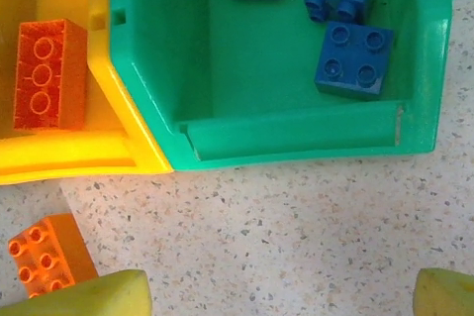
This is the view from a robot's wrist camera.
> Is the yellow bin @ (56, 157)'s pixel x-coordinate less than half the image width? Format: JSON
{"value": "yes"}
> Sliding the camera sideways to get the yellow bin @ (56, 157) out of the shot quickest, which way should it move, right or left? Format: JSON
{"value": "right"}
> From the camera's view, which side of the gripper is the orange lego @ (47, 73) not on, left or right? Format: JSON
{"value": "right"}
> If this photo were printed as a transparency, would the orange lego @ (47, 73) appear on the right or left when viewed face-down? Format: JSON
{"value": "right"}
